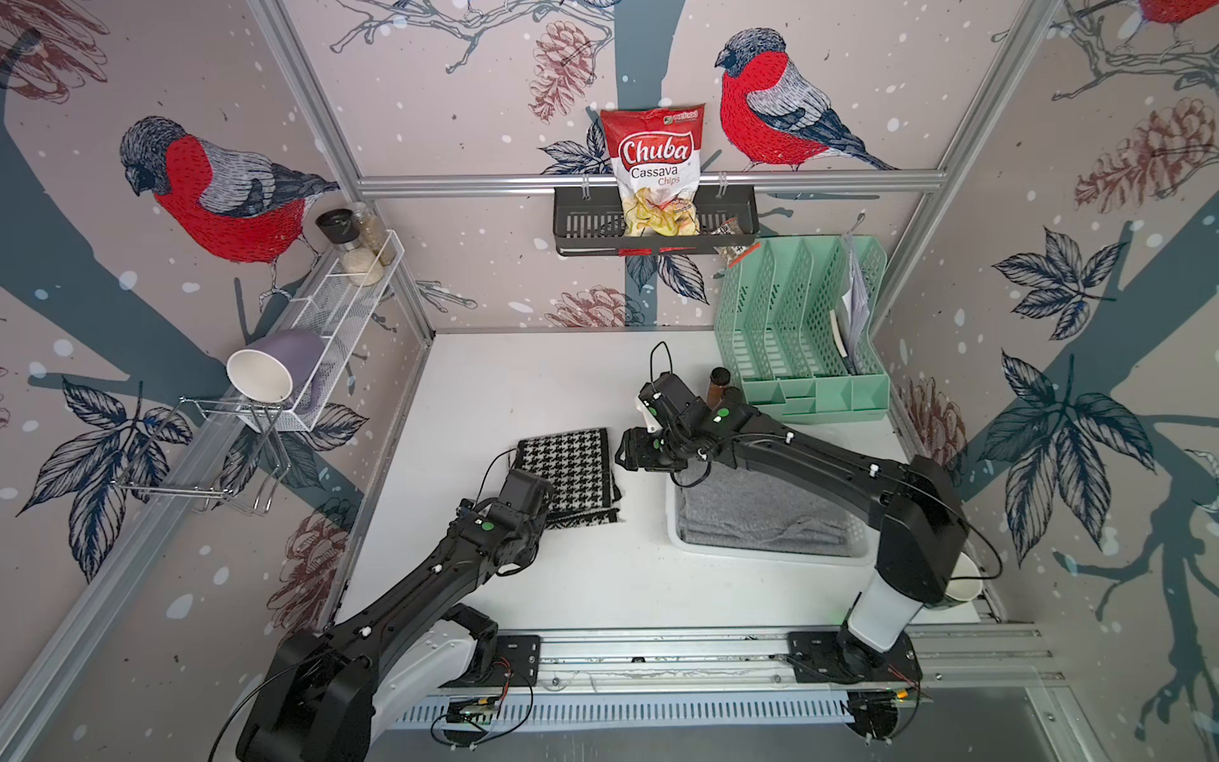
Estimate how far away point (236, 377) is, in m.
0.63
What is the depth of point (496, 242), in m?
1.10
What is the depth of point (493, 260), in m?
1.14
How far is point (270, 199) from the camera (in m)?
0.76
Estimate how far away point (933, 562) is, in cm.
44.9
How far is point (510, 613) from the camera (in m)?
0.81
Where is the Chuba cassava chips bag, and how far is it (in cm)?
(658, 192), 86.6 cm
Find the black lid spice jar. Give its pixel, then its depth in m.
(362, 267), 0.845 m
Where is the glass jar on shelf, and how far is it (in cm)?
(371, 229), 86.2 cm
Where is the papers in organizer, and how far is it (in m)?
(849, 320), 0.940 m
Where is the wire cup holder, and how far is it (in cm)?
(230, 453), 68.0 cm
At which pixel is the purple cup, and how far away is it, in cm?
(272, 369), 61.9 cm
